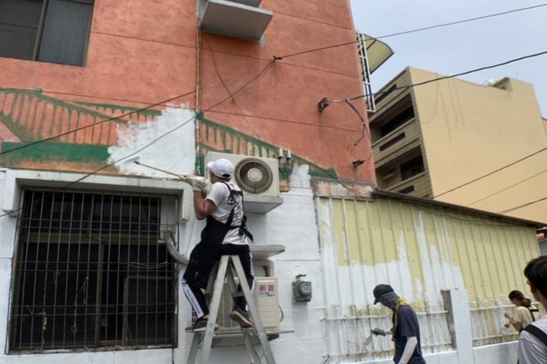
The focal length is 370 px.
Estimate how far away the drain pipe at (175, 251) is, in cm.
438.9
